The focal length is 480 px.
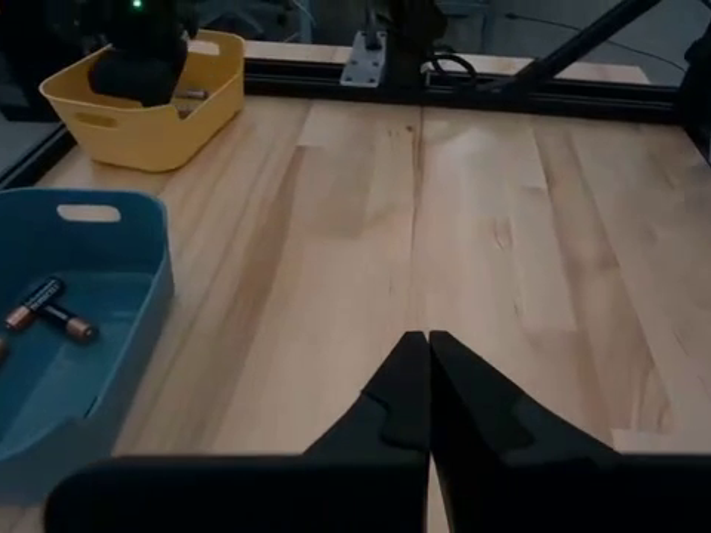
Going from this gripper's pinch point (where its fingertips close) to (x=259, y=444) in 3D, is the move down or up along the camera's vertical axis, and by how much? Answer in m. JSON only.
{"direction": "down", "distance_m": 0.091}

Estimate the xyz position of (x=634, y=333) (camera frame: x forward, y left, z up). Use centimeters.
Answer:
(35.8, -21.6, -5.2)

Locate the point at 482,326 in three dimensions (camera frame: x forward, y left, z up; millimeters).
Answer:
(365, -98, -46)

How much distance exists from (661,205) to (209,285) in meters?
0.444

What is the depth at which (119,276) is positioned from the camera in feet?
1.291

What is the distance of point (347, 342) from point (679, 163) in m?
0.446

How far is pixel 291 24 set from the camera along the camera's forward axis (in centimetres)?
291.4

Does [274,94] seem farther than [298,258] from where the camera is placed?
Yes

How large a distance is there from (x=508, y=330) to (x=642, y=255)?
0.165 meters

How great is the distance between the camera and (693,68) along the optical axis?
0.551 meters

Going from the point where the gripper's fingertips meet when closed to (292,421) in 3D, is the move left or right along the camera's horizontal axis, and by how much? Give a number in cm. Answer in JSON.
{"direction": "left", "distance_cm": 5.6}

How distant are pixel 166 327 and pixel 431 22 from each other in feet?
1.472

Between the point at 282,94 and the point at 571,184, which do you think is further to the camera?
the point at 282,94

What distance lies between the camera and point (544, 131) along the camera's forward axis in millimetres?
576

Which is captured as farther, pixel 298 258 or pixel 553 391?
pixel 298 258

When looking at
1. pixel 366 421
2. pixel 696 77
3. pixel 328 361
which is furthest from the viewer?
pixel 696 77

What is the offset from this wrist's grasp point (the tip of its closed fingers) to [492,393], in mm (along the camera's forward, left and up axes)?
(-36, -5, 1)

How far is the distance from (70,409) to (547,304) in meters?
0.351

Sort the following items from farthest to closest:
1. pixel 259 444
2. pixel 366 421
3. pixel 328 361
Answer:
1. pixel 328 361
2. pixel 259 444
3. pixel 366 421

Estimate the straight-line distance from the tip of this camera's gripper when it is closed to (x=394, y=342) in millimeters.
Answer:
250

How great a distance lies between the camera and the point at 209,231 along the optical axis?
0.445 metres

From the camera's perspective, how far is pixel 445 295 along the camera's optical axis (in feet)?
1.271

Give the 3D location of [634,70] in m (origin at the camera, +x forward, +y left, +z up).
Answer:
(0.691, -0.416, 0.292)

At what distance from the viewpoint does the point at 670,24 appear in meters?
3.069

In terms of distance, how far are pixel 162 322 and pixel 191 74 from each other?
1.299 ft

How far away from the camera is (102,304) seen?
1.244 ft

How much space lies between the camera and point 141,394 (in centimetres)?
32.7
